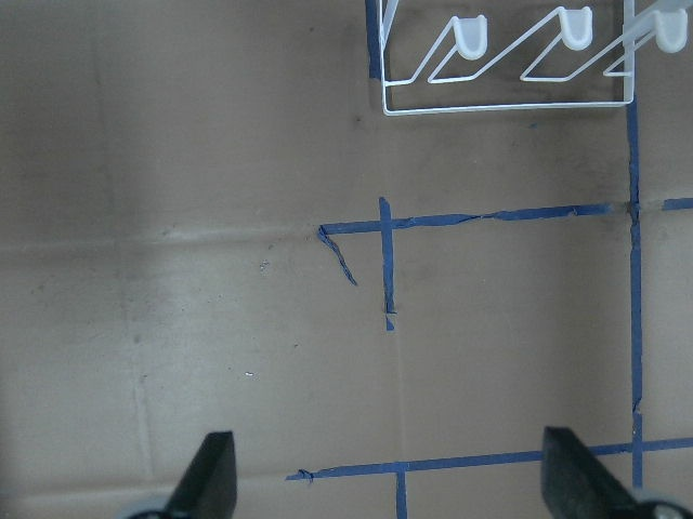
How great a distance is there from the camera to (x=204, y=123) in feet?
1.523

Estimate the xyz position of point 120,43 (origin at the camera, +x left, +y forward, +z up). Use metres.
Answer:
(0.207, 0.456, 0.196)

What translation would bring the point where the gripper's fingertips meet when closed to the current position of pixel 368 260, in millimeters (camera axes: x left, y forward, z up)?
(-7, 319, 57)

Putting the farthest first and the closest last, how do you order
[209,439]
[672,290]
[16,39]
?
[672,290], [16,39], [209,439]

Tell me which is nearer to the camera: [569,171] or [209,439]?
[209,439]

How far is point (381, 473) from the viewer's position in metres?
0.500

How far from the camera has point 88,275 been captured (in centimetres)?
47.5

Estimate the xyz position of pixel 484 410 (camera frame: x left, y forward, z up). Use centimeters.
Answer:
(-13.4, 49.6, -14.9)

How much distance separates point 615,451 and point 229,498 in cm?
48.9

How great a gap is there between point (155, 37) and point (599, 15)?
0.407 meters

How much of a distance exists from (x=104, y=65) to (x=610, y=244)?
0.501 meters

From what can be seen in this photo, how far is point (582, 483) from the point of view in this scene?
12.0 cm

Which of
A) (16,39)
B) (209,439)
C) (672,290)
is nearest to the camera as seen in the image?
(209,439)

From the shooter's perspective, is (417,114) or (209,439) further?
(417,114)

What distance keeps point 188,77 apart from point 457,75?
0.807ft

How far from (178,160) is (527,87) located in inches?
13.05

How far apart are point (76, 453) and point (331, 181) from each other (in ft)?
1.196

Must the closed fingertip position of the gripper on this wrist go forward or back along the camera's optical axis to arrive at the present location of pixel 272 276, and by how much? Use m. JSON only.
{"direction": "forward", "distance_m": 0.319}

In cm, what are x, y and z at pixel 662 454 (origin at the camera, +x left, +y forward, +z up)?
(-31.6, 50.5, -19.7)

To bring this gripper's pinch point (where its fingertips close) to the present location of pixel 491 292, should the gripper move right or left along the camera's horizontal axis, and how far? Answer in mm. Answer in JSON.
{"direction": "right", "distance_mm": 125}

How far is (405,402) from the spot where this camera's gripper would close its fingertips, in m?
0.346

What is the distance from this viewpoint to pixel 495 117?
1.541ft

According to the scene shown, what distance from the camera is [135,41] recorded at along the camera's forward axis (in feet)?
1.495

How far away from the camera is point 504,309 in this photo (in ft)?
1.600

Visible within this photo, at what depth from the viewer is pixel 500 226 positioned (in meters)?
0.480

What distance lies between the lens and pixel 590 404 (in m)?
0.499
